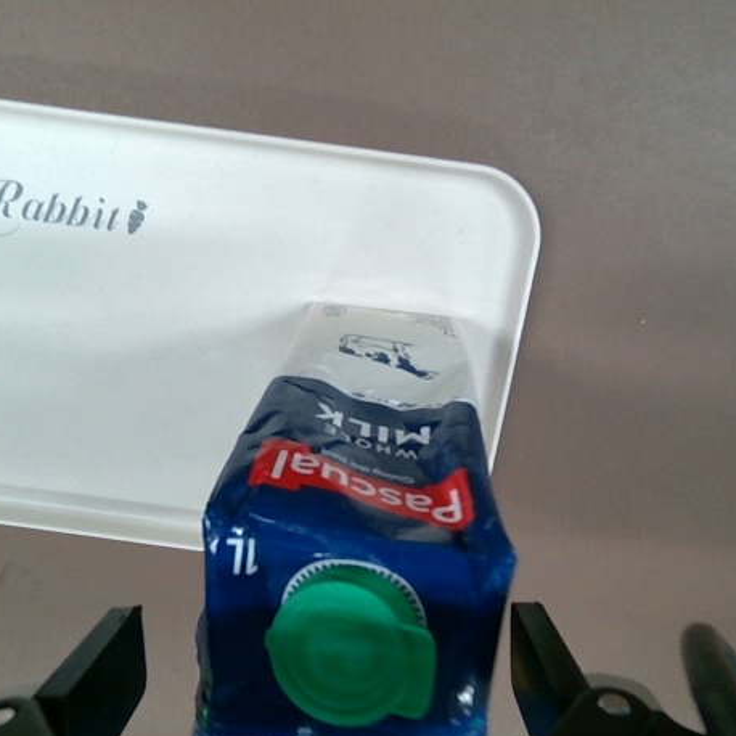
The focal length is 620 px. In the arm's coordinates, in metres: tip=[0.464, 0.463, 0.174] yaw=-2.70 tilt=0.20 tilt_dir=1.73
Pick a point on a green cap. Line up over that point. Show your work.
Green cap: at (352, 646)
Going straight down, the gripper lands at: (327, 614)
Offset right in the image ≈ 0.009 m
Offset up in the image ≈ 0.017 m (measured parallel to the ground, though from here the point appears below the landing spot)
Image right, in the arm's axes = (cos(yaw), sin(yaw)) = (cos(-2.70), sin(-2.70)) = (-0.904, -0.427)
Image up, in the arm's axes = (-sin(yaw), cos(yaw)) = (0.427, -0.904)
Move = offset right × image right + offset up × image up = 0.009 × (-0.904, -0.427) + 0.017 × (0.427, -0.904) = (-0.001, -0.019) m
Goal = tip + move = (0.464, 0.463) + (-0.001, -0.019) = (0.463, 0.444) m
Distance to move = √((-0.001)² + (-0.019)²) = 0.019 m
Lined up before moving (within 0.02 m)? 0.019 < 0.02, so yes
